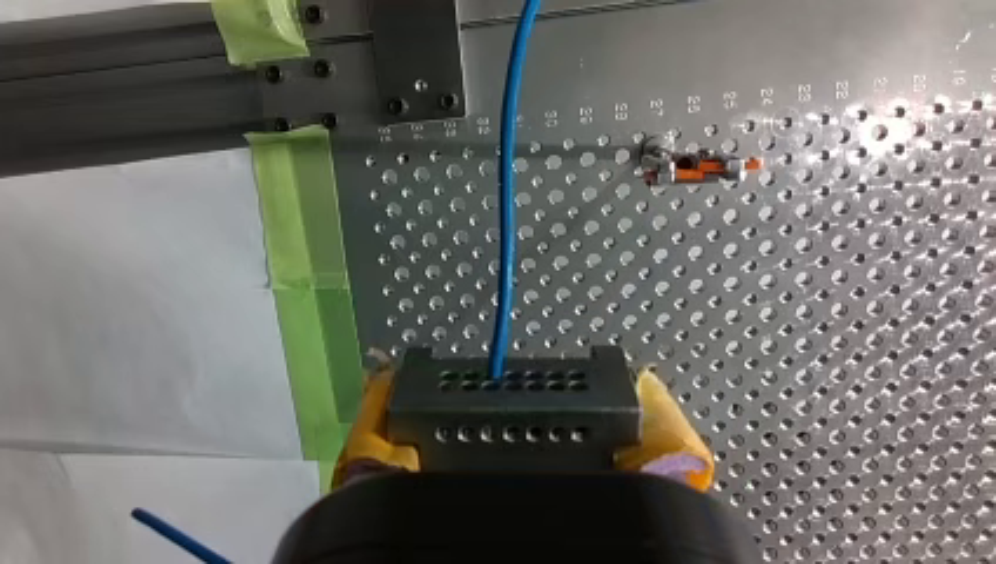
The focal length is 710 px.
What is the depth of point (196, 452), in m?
0.491
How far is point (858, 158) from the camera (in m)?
0.398
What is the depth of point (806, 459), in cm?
44.2
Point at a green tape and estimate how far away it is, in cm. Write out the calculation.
Location: (292, 156)
Edges: (278, 300), (348, 289)
Span in pixels = sqrt((348 - 278)**2 + (300 - 289)**2) = 71 px
Real span ~ 4.6 cm
Distance from the camera = focal length * real span / span in pixels = 710 * 4.6 / 71 = 46.0 cm
